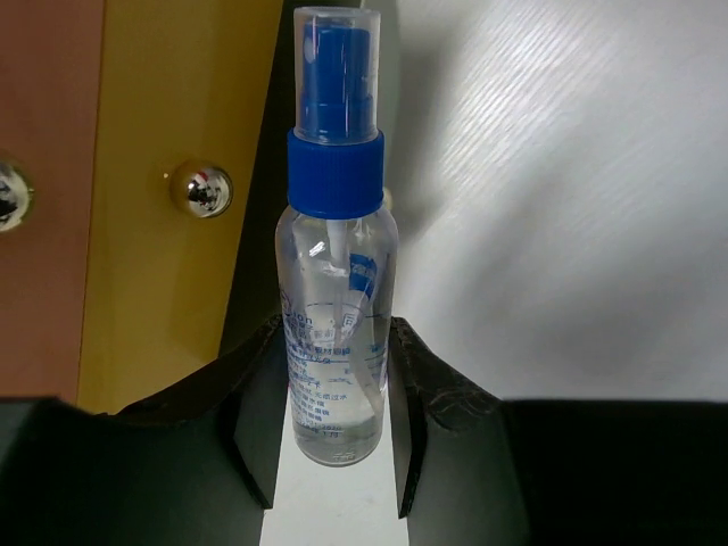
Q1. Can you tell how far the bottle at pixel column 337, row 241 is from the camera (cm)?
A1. 10.6 centimetres

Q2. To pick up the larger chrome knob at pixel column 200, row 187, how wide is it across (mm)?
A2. 22 millimetres

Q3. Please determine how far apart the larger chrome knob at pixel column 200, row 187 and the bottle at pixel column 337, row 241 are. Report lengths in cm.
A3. 8.3 centimetres

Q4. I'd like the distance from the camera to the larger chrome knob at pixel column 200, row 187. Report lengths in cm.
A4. 16.5 centimetres

